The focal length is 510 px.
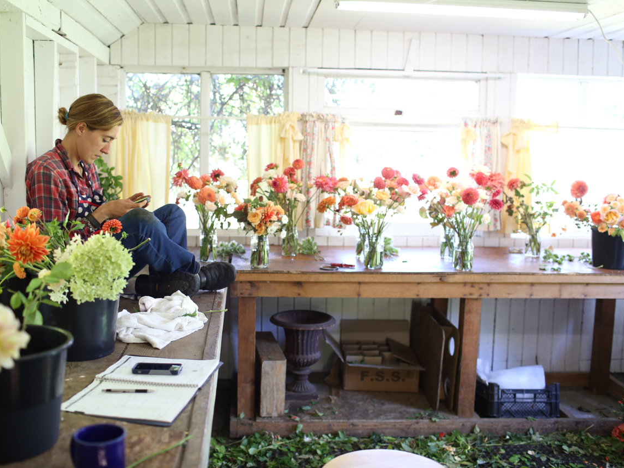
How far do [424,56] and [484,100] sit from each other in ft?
1.95

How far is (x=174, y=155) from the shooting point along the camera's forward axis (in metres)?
3.97

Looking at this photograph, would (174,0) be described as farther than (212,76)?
No

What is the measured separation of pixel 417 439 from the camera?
313 cm

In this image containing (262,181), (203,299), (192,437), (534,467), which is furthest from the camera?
(262,181)

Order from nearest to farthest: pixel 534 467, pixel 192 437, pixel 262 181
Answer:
1. pixel 192 437
2. pixel 534 467
3. pixel 262 181

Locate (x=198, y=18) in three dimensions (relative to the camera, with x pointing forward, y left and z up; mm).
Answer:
(3682, 818, 1556)

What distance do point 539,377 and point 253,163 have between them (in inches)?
99.7

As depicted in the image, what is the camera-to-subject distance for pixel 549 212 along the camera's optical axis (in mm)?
3878

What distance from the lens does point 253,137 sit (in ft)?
12.7

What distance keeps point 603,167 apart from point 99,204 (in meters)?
3.94

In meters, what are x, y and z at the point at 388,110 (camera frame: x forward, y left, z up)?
(4.04, -0.60, 0.97)

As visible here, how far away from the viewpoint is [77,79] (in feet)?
10.8

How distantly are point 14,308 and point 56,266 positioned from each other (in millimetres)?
130

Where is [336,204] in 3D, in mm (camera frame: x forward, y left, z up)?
(3774, -176, 214)

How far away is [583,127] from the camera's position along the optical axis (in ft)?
14.0

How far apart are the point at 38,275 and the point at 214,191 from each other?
1.87 meters

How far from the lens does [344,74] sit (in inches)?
156

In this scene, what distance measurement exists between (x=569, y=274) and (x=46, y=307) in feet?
9.35

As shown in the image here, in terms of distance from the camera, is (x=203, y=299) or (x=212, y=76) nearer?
(x=203, y=299)

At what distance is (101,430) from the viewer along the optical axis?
953 millimetres

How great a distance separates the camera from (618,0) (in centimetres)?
328

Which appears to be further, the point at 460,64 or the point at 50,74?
the point at 460,64
